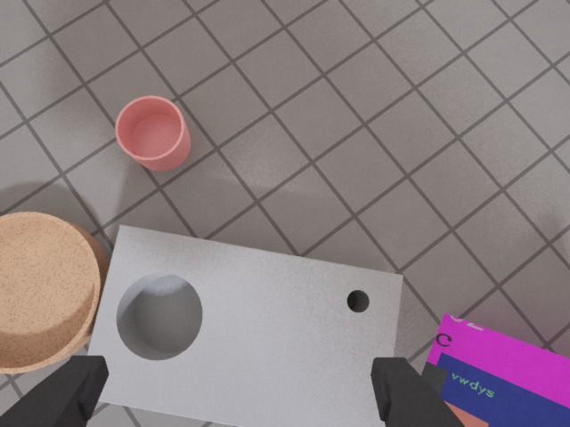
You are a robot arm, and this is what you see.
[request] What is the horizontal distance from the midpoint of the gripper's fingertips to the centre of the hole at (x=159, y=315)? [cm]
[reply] 4.0 cm
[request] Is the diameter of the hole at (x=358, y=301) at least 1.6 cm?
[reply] No
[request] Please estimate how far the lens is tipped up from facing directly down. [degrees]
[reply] 11 deg
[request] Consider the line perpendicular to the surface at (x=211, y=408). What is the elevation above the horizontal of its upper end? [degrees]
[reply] 90 deg
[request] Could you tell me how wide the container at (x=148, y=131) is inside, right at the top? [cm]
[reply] 2.9 cm
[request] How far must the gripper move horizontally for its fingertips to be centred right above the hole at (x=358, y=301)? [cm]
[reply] 4.8 cm
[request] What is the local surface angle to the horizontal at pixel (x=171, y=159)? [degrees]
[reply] 87 deg
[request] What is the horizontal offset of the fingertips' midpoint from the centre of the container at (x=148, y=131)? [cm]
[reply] 10.8 cm
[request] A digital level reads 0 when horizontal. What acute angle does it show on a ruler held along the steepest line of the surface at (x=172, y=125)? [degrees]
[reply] 0 deg
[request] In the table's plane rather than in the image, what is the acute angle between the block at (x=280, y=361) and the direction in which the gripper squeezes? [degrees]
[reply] 10 deg
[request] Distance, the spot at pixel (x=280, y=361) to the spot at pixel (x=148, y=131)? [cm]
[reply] 13.0 cm
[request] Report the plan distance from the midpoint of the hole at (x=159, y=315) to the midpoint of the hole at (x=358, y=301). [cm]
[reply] 8.4 cm
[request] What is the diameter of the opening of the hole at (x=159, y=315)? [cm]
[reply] 3.6 cm
